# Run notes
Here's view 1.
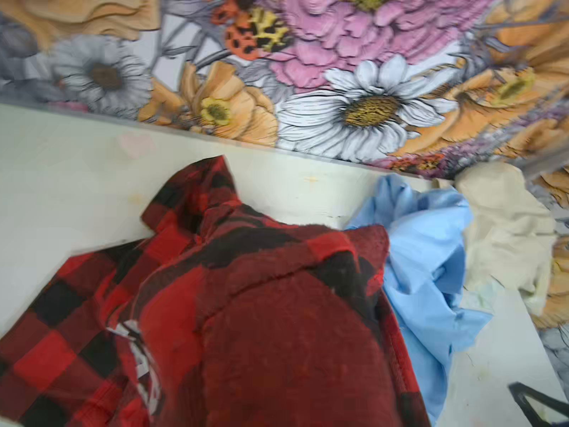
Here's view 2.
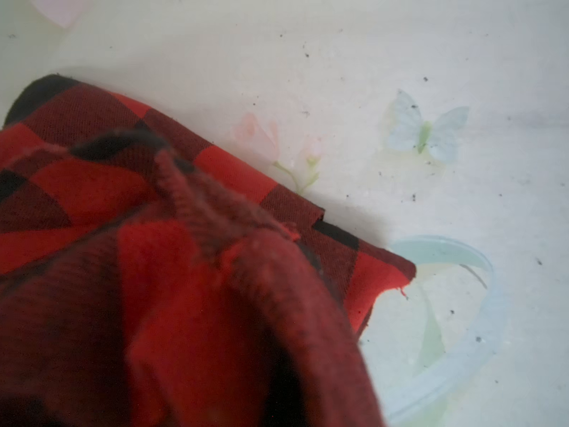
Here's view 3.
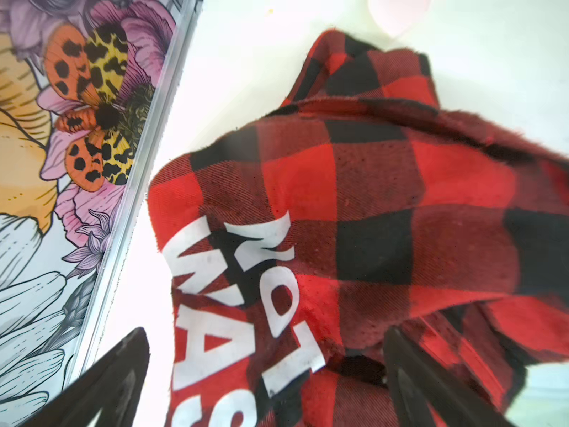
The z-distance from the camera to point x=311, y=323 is 144 mm.
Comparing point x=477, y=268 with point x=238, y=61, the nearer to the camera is point x=477, y=268.
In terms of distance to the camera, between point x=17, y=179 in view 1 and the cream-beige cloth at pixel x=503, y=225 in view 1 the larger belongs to the cream-beige cloth at pixel x=503, y=225 in view 1.
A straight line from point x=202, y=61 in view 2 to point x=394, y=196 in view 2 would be 132 mm long.
